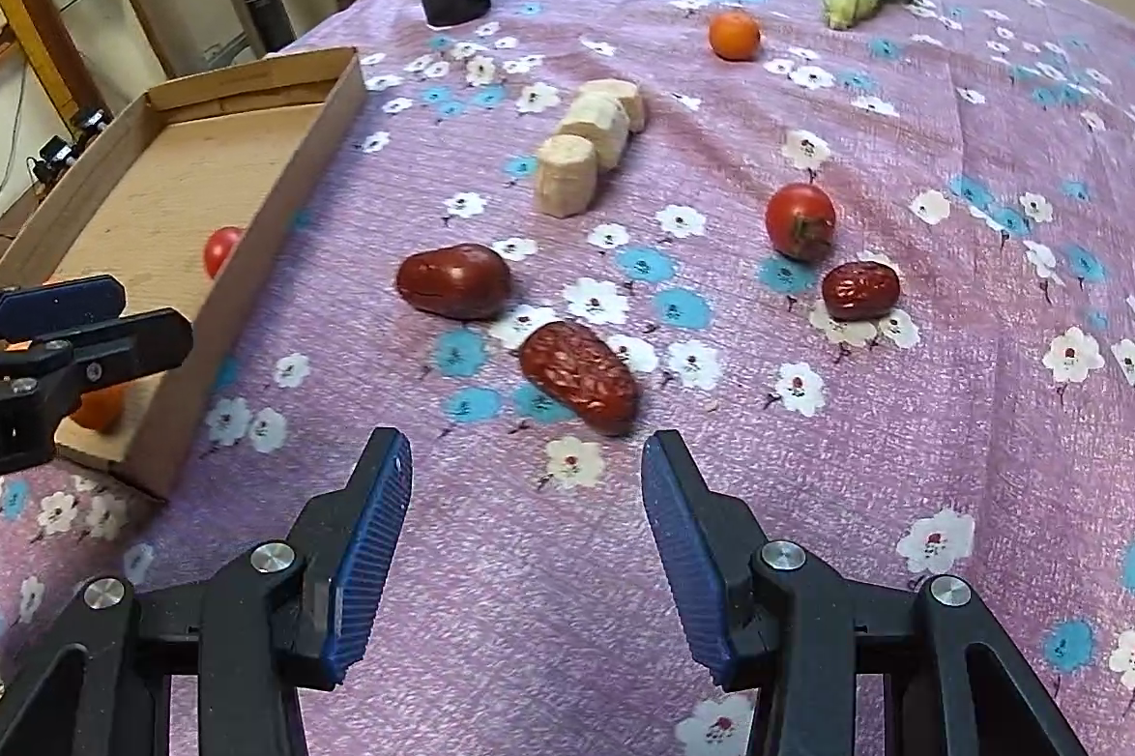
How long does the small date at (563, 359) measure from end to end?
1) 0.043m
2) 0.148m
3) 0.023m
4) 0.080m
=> 1) 0.043m
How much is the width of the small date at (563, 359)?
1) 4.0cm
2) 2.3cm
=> 2) 2.3cm
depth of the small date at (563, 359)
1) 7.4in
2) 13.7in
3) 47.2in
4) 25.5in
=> 1) 7.4in
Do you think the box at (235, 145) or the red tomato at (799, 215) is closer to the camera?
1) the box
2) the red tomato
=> 2) the red tomato
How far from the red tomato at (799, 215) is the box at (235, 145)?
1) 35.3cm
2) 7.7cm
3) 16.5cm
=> 1) 35.3cm
